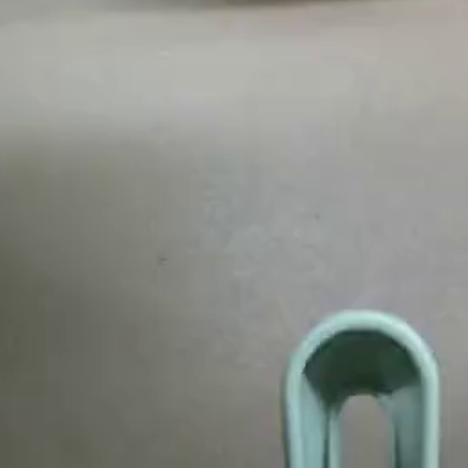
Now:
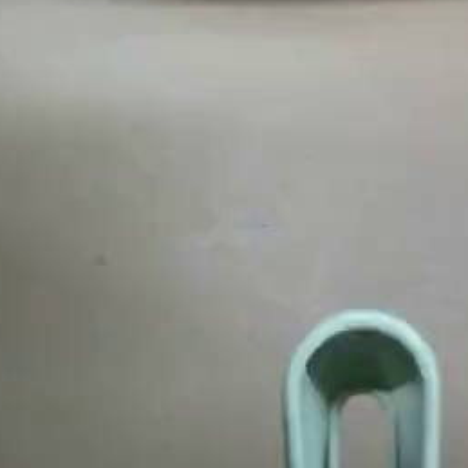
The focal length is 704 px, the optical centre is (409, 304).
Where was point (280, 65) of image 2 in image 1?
[317, 64]
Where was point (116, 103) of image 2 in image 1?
[158, 109]
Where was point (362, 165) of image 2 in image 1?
[403, 156]
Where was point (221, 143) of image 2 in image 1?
[263, 142]
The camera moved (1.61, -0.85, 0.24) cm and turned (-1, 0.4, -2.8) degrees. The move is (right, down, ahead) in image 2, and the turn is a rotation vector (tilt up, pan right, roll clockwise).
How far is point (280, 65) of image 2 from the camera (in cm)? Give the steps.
Match in image 1: (317, 64)
Lens distortion: small
With the camera's turn undone = (317, 64) rotated by (1, -0.4, 2.8) degrees = (324, 46)
Parallax in x = 324 − 280 = 44 px
Pixels from centre = 324 − 409 = -85 px
Depth = (focal length × move right − pixels from centre × move ahead) / parallax = (704 × 1.61 − (-85) × 0.24) / 44 = (1133.44 − (-20.4)) / 44 = 1153.84 / 44 = 26.2 cm
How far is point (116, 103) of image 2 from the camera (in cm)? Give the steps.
Match in image 1: (158, 109)
Lens distortion: small
With the camera's turn undone = (158, 109) rotated by (1, -0.4, 2.8) degrees = (161, 83)
Parallax in x = 161 − 116 = 45 px
Pixels from centre = 161 − 409 = -248 px
Depth = (focal length × move right − pixels from centre × move ahead) / parallax = (704 × 1.61 − (-248) × 0.24) / 45 = (1133.44 − (-59.52)) / 45 = 1192.96 / 45 = 26.5 cm
